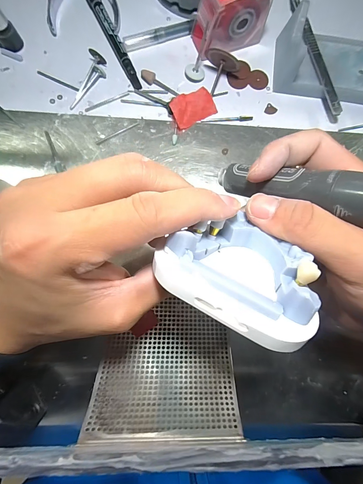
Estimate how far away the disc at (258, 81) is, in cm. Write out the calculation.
Endpoints: (258, 69), (258, 90)
True size ≈ 2.0 cm
Apparent size = 90 - 69 = 21 px
Focal length ≈ 250 px
Depth = focal length · true size / apparent size = 250 · 2.0 / 21 = 23.8 cm
